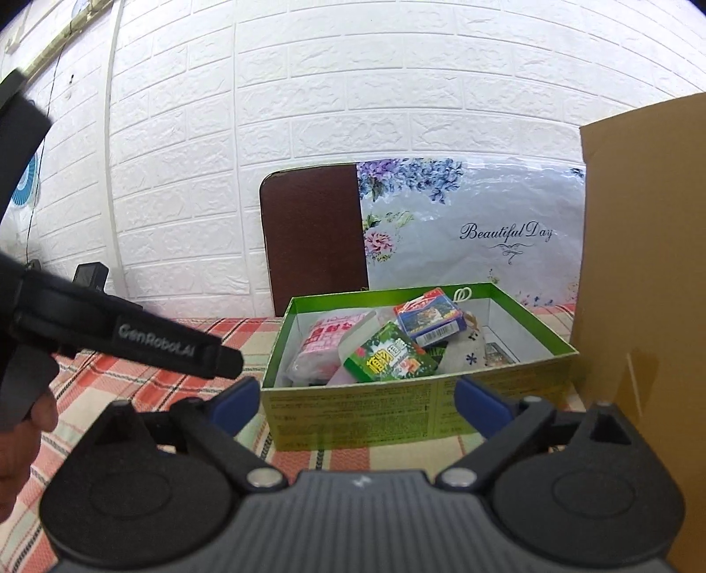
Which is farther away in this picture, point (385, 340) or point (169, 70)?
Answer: point (169, 70)
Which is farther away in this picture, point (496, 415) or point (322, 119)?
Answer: point (322, 119)
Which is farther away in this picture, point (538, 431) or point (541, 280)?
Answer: point (541, 280)
